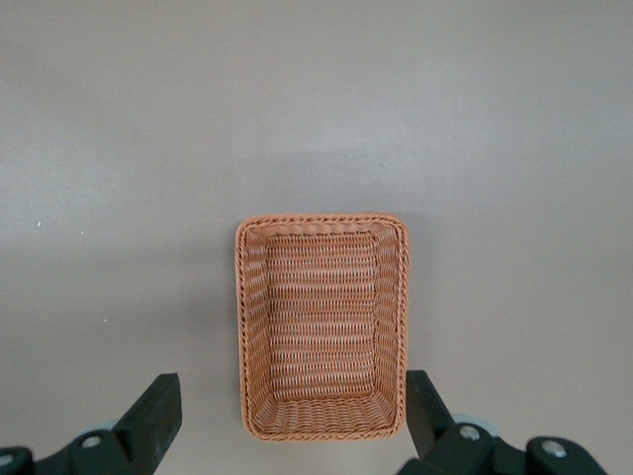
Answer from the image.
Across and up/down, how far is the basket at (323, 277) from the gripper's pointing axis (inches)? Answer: right 0.9, down 2.0
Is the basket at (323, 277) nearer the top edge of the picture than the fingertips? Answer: yes
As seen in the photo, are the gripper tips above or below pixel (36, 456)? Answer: above
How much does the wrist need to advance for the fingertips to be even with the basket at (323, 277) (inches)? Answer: 17.0
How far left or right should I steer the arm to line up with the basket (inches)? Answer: right 0.9
